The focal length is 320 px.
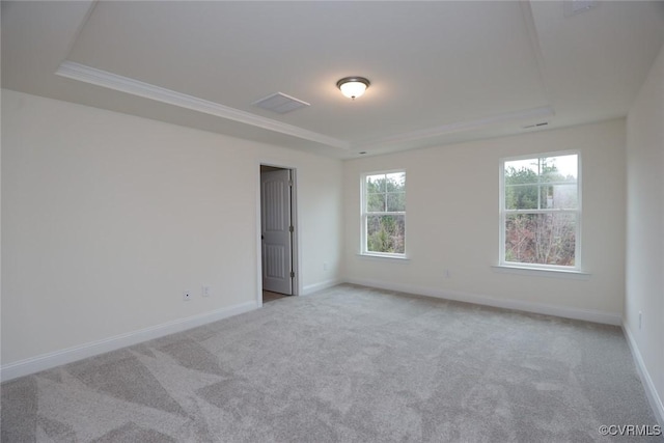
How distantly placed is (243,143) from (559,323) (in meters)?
4.46

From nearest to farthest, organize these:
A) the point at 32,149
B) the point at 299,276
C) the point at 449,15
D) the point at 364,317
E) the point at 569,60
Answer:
the point at 449,15
the point at 569,60
the point at 32,149
the point at 364,317
the point at 299,276

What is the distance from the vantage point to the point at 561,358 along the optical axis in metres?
2.85

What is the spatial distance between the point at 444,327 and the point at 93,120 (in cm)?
414

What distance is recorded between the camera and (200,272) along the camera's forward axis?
3895mm

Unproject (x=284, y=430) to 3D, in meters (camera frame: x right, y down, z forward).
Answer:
(-0.28, 1.26, 1.95)

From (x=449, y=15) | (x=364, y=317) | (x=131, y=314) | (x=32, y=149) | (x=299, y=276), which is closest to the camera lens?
(x=449, y=15)

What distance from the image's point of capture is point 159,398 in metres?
2.29

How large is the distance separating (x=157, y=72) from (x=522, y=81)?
3021 mm

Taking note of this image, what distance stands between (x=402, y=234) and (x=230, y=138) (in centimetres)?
307

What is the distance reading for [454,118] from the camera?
384 cm

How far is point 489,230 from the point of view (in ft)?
14.8

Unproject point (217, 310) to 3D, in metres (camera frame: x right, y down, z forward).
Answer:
(-1.43, 1.11, 4.04)

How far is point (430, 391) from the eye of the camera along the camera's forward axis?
2.35 metres

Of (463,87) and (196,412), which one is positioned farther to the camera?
(463,87)

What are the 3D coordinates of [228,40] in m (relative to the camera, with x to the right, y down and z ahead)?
(-0.68, -1.19, 2.13)

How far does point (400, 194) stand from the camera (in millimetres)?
5418

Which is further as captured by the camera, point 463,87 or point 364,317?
point 364,317

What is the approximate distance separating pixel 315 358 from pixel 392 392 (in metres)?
0.81

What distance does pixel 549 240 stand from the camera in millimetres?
4113

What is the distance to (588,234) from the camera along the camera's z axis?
12.5 ft

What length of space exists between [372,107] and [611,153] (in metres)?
2.76

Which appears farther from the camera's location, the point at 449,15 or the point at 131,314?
the point at 131,314
